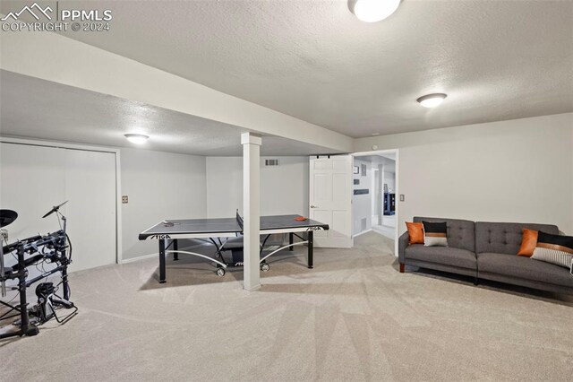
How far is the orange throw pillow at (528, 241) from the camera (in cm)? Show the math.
Opposite edges: (531, 229), (525, 256)
True size ≈ 38.1 cm
Size in pixels = √((531 - 525)² + (256 - 229)²) = 28 px
Focal length ≈ 250 px
Depth = focal length · true size / size in pixels = 250 · 38.1 / 28 = 340.2 cm
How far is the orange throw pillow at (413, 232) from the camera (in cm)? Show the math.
Opposite edges: (414, 222), (414, 244)
True size ≈ 36.5 cm
Size in pixels = 244 - 222 = 22 px
Depth = focal length · true size / size in pixels = 250 · 36.5 / 22 = 414.8 cm
